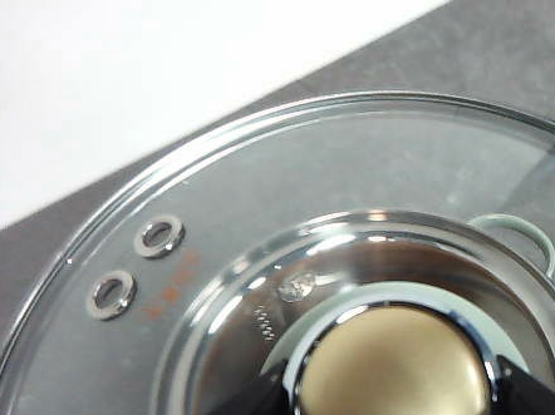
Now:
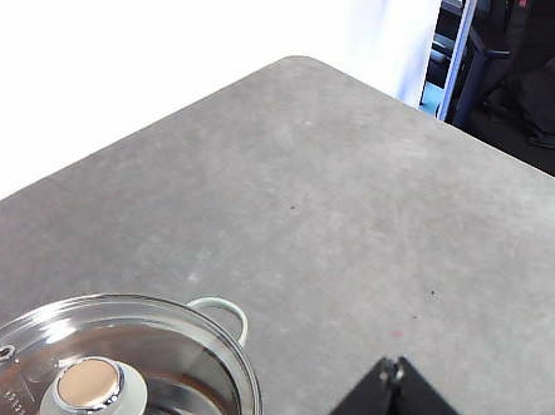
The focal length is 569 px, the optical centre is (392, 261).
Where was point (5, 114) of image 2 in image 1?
[261, 1]
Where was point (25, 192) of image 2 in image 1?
[276, 97]
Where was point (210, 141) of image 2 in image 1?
[469, 42]
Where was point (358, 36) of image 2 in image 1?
out of view
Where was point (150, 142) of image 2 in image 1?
[402, 45]
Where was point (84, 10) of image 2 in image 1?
out of view
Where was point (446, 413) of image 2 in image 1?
on the gripper
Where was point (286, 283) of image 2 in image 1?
out of view
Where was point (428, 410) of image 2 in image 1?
on the gripper
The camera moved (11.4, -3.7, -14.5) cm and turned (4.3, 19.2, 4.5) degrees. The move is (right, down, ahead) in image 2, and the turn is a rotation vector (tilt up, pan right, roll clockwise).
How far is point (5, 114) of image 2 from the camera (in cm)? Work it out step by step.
In image 1: (261, 1)
Lens distortion: small
With the camera's turn undone = (261, 1) rotated by (-4.3, -19.2, -4.5) degrees = (21, 36)
Disparity in y = 36 - 114 = -78 px
Pixels from centre = 36 - 261 = -225 px
Depth = (focal length * move down - pixels from centre * move ahead) / disparity = (569 * (-3.7) - (-225) * (-14.5)) / (-78) = (-2105.3 - 3262.5) / (-78) = -5367.8 / (-78) = 68.8 cm
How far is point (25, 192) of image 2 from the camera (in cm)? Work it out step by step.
In image 1: (276, 97)
Lens distortion: small
With the camera's turn undone = (276, 97) rotated by (-4.3, -19.2, -4.5) degrees = (45, 142)
Disparity in y = 142 - 192 = -50 px
Pixels from centre = 142 - 261 = -119 px
Depth = (focal length * move down - pixels from centre * move ahead) / disparity = (569 * (-3.7) - (-119) * (-14.5)) / (-50) = (-2105.3 - 1725.5) / (-50) = -3830.8 / (-50) = 76.6 cm
